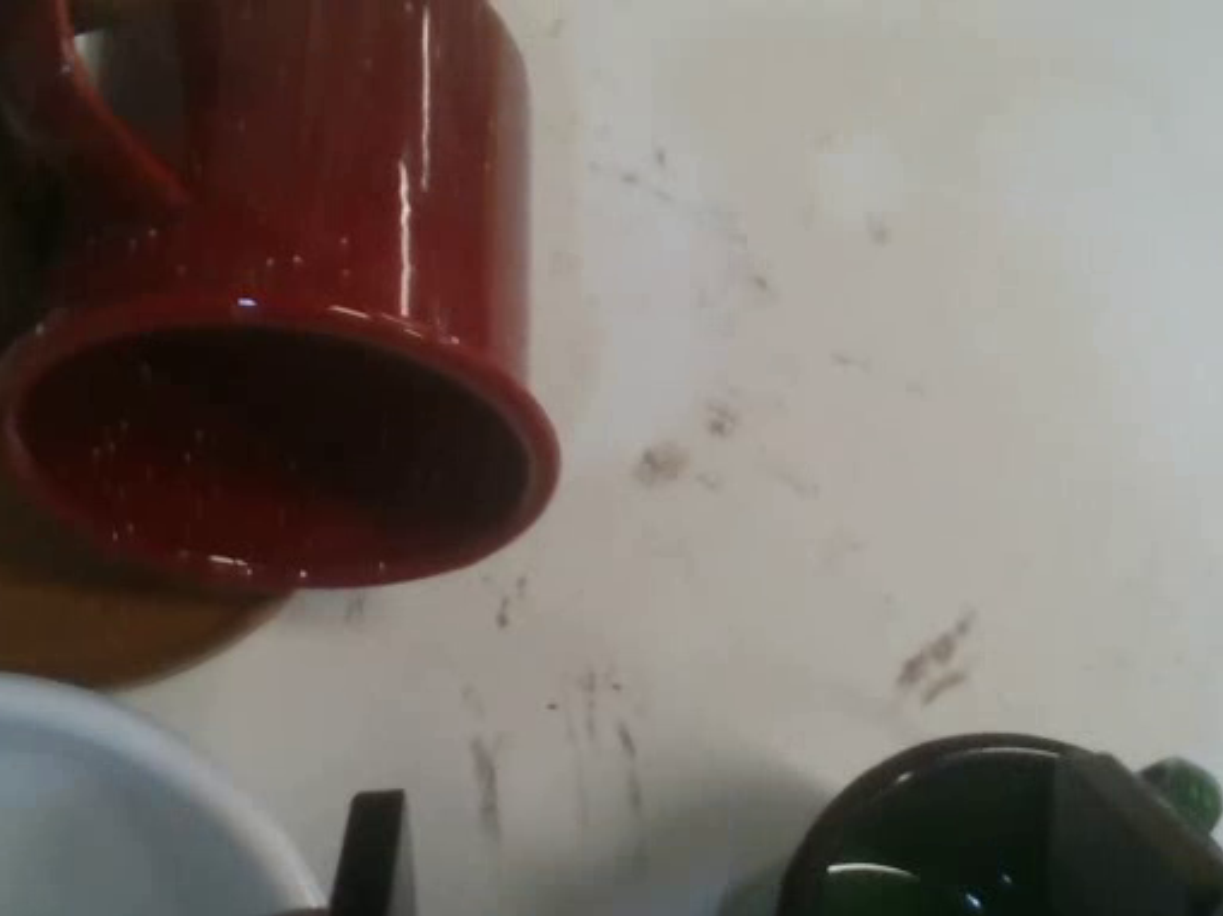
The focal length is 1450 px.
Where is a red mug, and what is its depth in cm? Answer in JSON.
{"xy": [263, 390], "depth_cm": 31.7}
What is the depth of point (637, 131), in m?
0.394
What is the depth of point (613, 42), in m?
0.402
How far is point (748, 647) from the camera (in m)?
0.349
